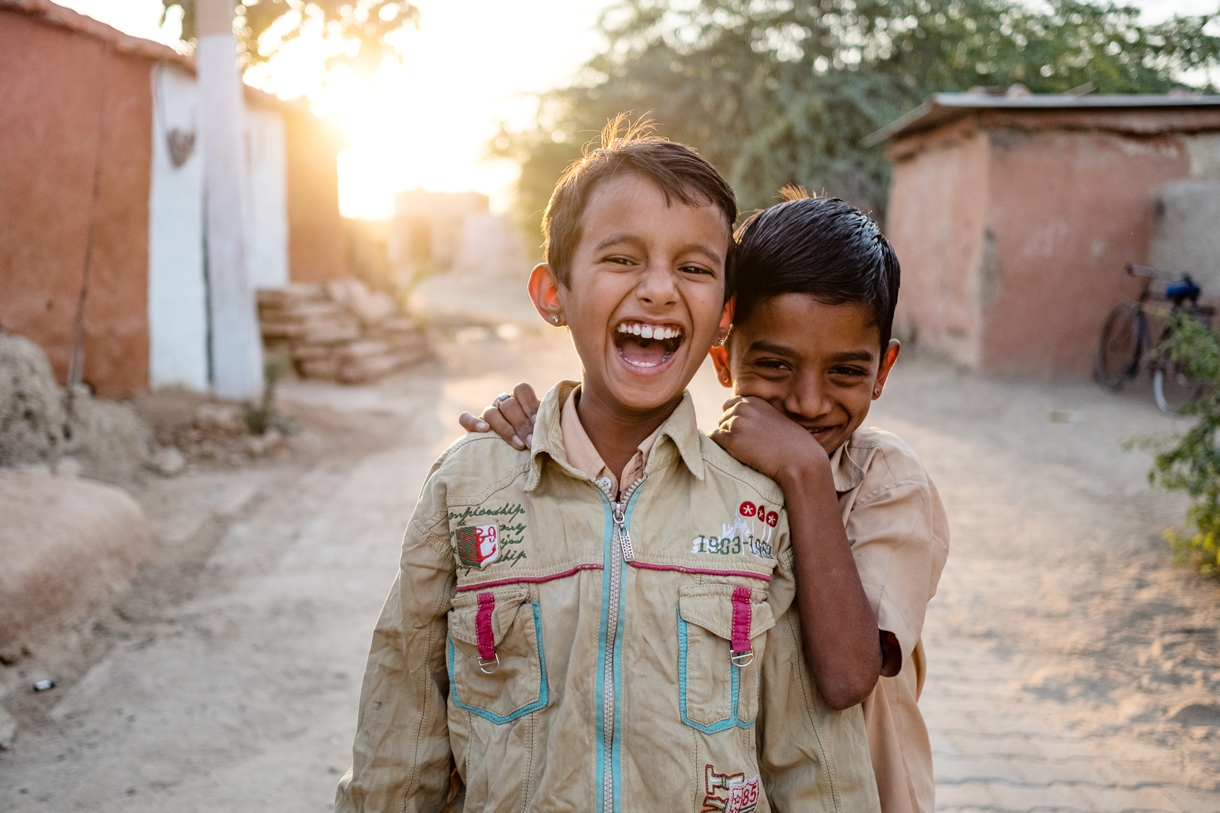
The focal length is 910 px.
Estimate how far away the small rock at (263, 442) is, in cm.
648.0
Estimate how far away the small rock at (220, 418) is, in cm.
655.9
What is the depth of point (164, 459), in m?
5.762
